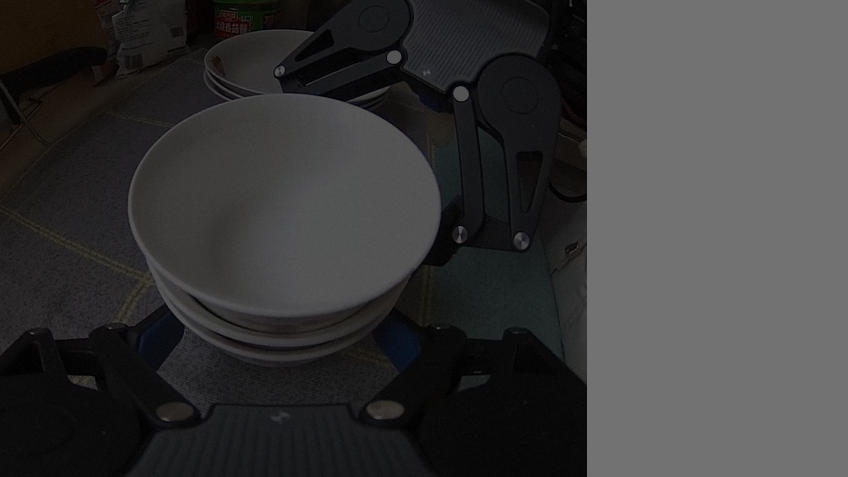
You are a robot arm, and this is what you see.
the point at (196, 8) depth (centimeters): 43.5
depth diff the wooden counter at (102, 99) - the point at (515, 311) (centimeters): 13.4
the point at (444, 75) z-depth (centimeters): 14.3
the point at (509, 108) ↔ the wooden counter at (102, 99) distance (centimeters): 38.0
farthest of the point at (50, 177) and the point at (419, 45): point at (50, 177)
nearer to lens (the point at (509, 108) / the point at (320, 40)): point at (509, 108)
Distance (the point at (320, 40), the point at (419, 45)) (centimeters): 5.8
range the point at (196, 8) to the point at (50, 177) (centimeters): 35.5
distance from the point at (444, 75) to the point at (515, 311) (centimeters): 15.5
